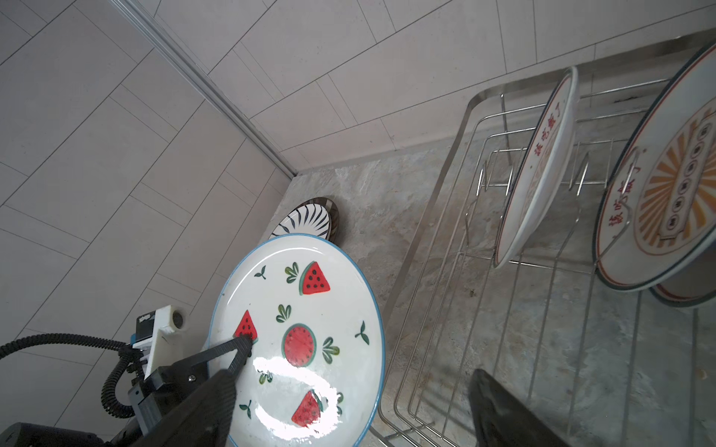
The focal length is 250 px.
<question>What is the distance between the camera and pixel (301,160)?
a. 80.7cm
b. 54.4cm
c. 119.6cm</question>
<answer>a</answer>
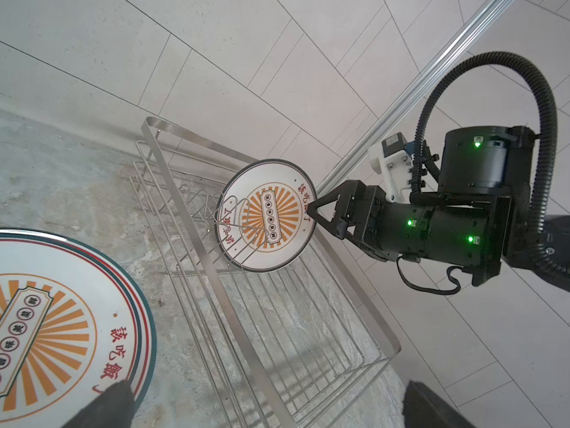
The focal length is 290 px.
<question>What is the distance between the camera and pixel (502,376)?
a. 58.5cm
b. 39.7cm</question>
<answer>a</answer>
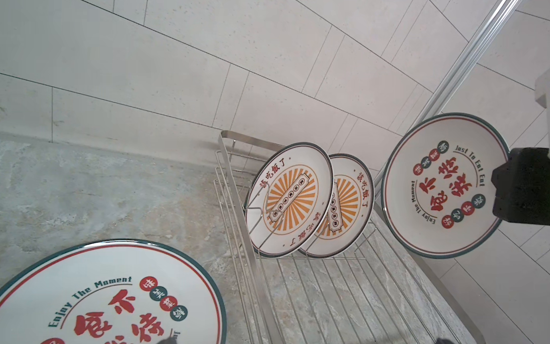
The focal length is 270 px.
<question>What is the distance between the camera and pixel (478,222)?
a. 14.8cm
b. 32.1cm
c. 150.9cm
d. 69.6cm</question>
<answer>b</answer>
